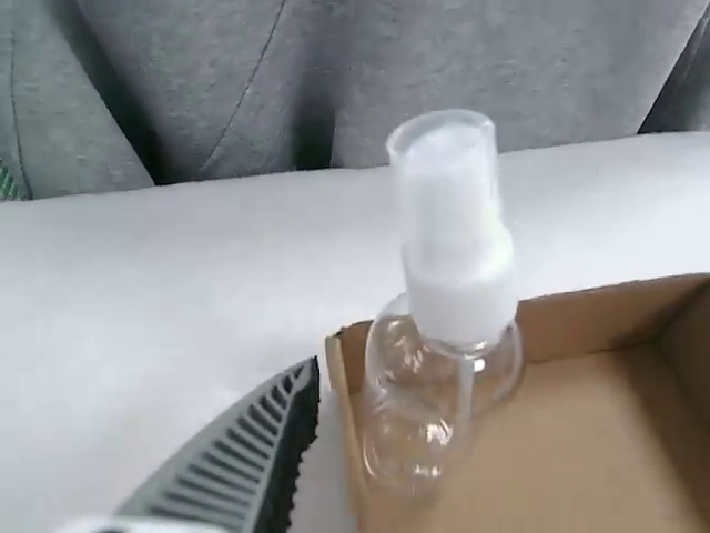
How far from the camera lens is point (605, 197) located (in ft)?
0.915

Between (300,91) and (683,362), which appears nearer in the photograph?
(683,362)

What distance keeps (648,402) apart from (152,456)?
203 mm

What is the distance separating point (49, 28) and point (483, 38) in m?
0.217

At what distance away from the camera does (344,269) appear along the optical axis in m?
0.251

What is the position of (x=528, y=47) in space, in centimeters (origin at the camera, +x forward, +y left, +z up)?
(27.1, -9.2, 11.9)

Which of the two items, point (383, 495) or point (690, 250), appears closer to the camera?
point (383, 495)

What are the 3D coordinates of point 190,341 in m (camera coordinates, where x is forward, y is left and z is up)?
(0.232, 0.077, -0.034)

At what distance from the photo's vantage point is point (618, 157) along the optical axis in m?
0.299

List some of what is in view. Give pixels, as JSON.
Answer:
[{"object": "clear bottle", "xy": [442, 389]}]

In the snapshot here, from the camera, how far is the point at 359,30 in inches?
9.96

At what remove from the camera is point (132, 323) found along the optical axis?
0.783 ft

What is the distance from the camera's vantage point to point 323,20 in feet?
0.818

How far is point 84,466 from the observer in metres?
0.196

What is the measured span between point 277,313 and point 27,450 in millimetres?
114

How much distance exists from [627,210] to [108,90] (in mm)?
293

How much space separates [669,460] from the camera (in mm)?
193

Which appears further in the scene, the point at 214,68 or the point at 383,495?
the point at 214,68
